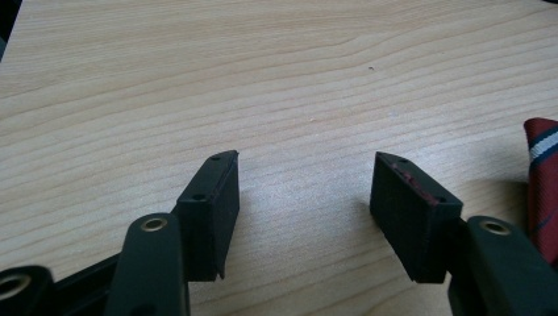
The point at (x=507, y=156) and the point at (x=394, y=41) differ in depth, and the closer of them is the point at (x=507, y=156).
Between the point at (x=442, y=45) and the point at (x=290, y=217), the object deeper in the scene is the point at (x=442, y=45).
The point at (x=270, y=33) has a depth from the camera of 161 mm.
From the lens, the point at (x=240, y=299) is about 93 mm away.
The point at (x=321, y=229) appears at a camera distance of 105 mm.
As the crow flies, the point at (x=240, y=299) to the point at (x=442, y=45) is 164 mm.
